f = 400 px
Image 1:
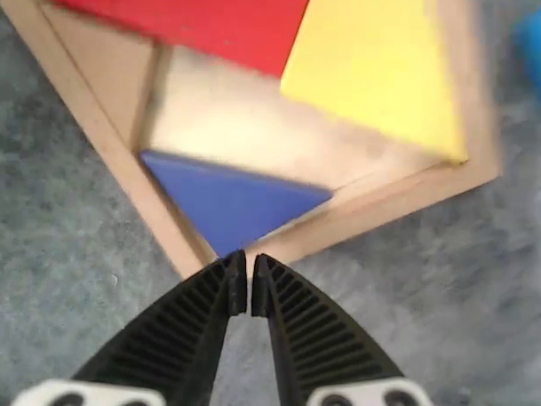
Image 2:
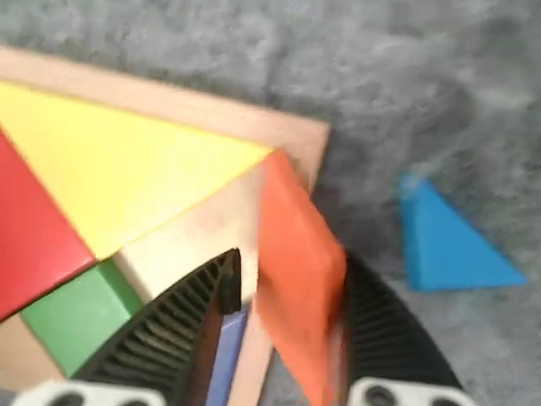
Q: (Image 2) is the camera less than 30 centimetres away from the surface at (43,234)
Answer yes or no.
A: yes
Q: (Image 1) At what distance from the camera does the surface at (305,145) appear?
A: 13.8 centimetres
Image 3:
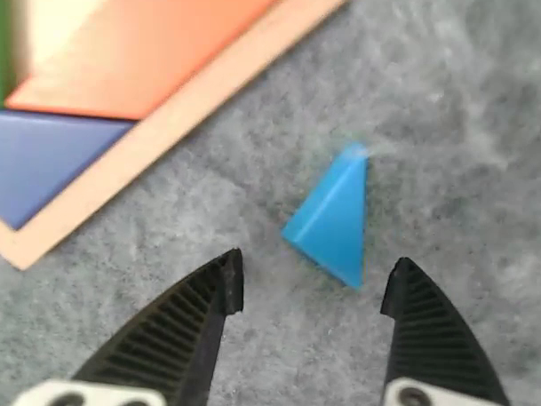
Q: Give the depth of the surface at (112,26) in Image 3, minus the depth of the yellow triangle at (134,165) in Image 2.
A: -2.7 centimetres
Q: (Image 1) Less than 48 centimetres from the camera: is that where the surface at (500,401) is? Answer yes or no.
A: yes
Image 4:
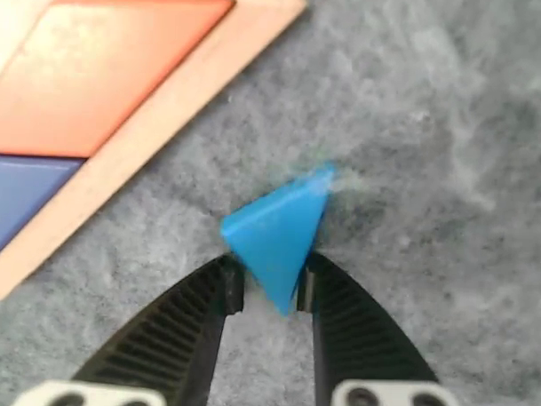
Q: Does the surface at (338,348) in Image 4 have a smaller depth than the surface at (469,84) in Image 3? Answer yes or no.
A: yes
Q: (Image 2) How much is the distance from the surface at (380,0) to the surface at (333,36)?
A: 1.6 centimetres
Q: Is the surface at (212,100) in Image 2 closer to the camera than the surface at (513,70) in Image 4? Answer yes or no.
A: no
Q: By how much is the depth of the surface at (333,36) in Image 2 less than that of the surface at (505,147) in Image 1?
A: 2.6 centimetres
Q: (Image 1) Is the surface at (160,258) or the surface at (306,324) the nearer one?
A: the surface at (306,324)
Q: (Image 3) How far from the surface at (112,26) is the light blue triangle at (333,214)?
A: 7.5 centimetres
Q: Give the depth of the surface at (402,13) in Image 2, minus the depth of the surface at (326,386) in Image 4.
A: 3.2 centimetres
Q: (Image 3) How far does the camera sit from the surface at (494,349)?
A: 14.9 centimetres
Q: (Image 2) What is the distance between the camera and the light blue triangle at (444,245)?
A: 11.6 centimetres
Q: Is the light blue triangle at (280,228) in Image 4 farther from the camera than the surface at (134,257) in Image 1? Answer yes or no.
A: no
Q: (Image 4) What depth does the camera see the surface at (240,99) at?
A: 10.0 centimetres
